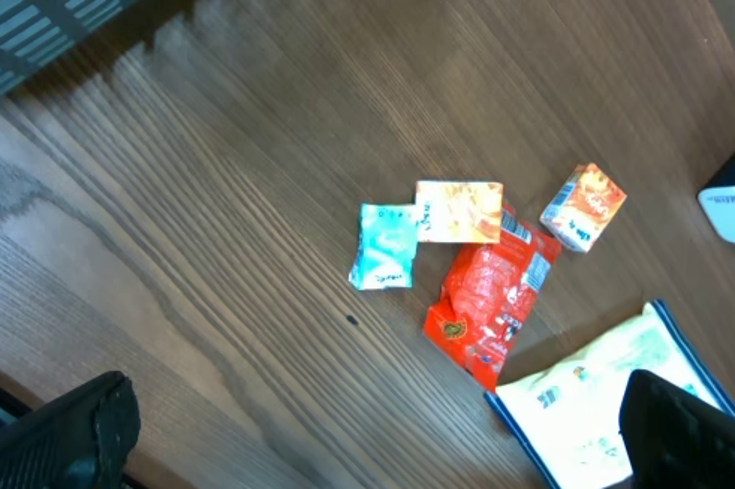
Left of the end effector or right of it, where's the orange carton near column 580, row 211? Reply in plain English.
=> To bring the tool in line with the orange carton near column 580, row 211, nudge it right.
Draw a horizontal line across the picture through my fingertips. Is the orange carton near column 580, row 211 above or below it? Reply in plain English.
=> The orange carton near column 580, row 211 appears above the fingertips in the picture.
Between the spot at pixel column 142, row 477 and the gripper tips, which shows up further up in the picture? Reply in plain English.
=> The gripper tips are further up in the picture.
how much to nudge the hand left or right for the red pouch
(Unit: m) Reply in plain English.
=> The side offset from the fingertips to the red pouch works out to 0.089 m to the right.
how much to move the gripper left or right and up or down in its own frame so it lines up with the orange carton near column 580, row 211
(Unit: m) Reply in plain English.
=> In the gripper's own frame, pointing the fingers straight at the orange carton near column 580, row 211 calls for a shift of 0.193 m to the right and 0.121 m down.
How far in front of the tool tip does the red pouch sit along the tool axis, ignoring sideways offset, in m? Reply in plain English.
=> The gripper's remaining advance to be level with the red pouch is 0.282 m.
